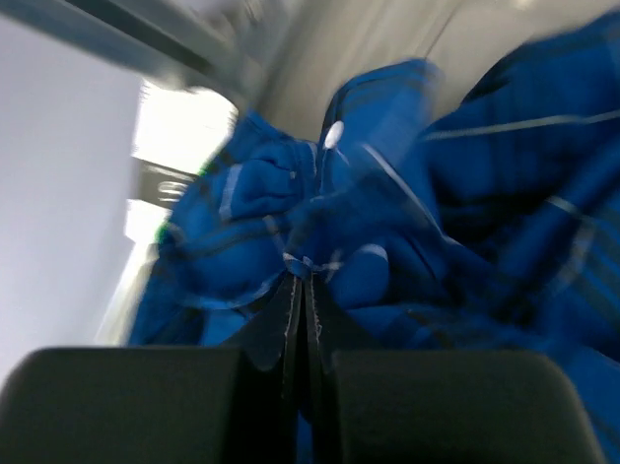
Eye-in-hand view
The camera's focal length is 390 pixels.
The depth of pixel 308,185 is 18 centimeters.
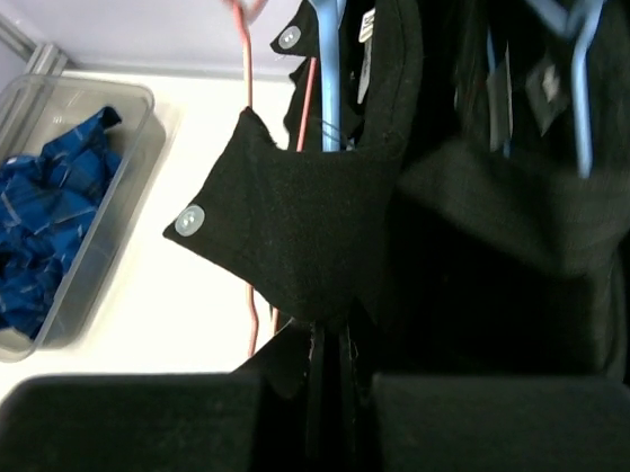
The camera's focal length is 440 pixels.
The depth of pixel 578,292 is 16 centimeters.
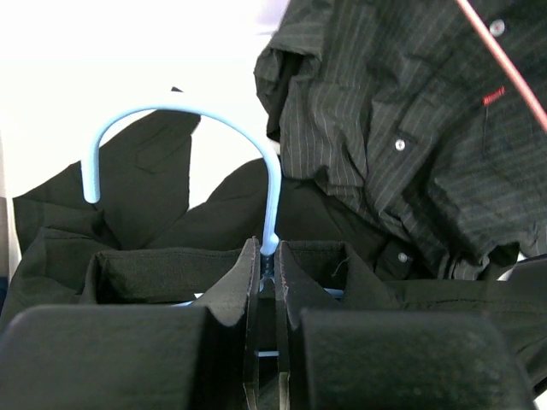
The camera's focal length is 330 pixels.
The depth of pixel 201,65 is 55 centimeters.
